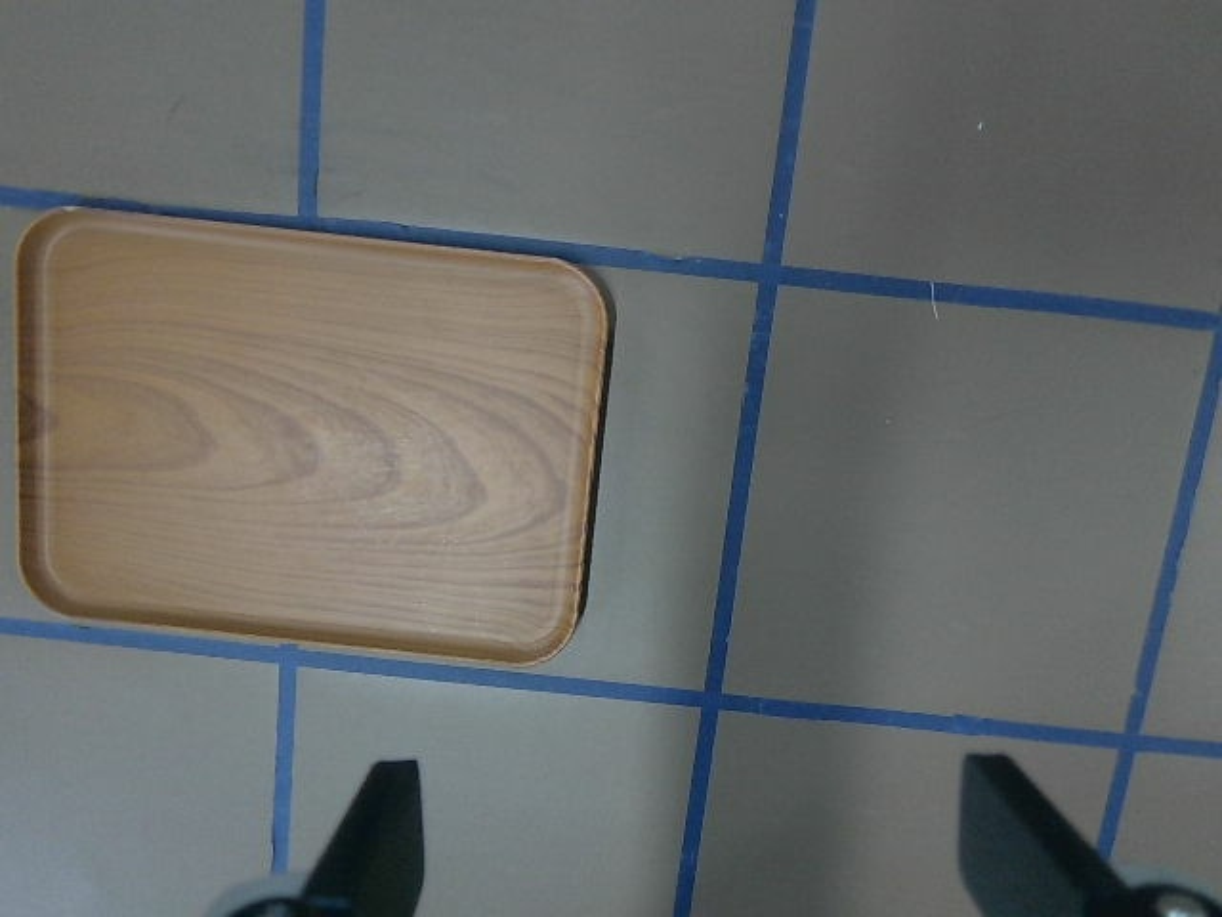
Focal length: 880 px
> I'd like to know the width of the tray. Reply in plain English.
31.3 cm, roughly.
